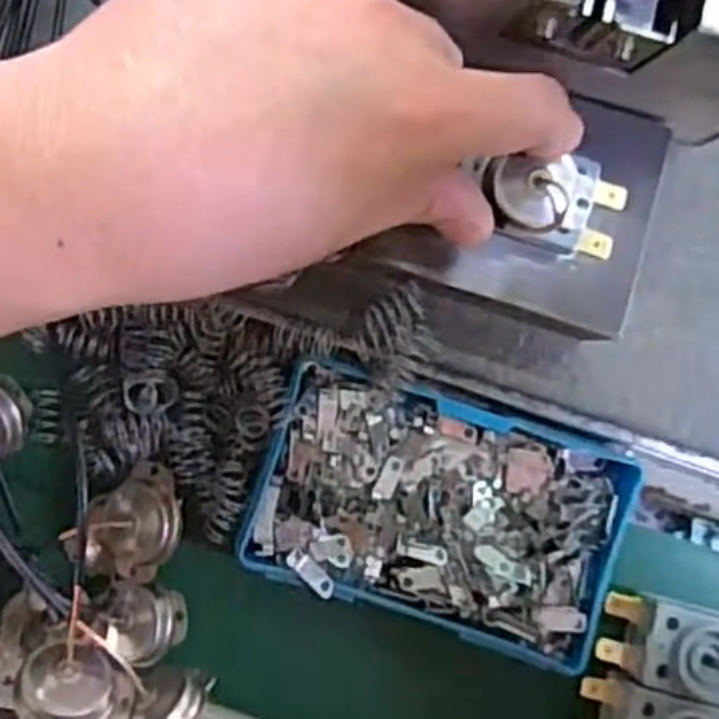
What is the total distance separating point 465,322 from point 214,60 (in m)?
0.145

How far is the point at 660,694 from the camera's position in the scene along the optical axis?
330 millimetres

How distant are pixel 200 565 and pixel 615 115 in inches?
7.66

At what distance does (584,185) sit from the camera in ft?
0.897

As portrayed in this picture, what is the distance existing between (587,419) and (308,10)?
0.576 feet

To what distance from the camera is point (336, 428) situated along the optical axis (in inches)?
12.13

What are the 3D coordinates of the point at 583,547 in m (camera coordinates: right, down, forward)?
(0.069, 0.058, 0.322)

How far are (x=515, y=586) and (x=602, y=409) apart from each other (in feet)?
0.207

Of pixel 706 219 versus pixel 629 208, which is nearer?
pixel 629 208

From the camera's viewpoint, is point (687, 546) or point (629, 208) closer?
point (629, 208)

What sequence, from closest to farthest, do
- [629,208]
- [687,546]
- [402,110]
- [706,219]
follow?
1. [402,110]
2. [629,208]
3. [706,219]
4. [687,546]

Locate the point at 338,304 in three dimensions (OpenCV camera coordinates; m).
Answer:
(-0.008, -0.018, 0.295)

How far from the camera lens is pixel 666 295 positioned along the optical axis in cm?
31.5

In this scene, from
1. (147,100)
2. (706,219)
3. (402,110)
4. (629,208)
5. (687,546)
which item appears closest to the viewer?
(147,100)

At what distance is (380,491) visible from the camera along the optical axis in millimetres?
316

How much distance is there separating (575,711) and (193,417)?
0.159 m

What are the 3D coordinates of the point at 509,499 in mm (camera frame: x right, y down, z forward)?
(46, 44, 323)

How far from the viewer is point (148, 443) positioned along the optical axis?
0.989ft

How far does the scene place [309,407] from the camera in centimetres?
30.4

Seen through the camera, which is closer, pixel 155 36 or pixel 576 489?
pixel 155 36

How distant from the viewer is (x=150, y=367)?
30.0 cm

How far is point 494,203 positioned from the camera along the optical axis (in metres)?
0.264

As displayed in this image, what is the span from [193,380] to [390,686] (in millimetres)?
121
